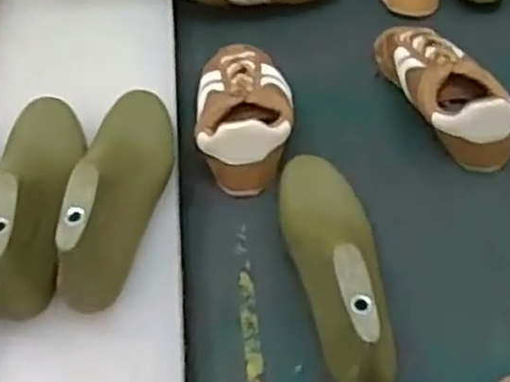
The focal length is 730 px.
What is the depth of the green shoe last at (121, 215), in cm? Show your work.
Edges: (156, 94), (67, 305)
Real size: about 21.3 cm
Size in the image = sqrt((156 - 67)^2 + (305 - 94)^2) = 229 px
Distance from the camera = focal length * real size / size in the image = 730 * 21.3 / 229 = 67.9 cm
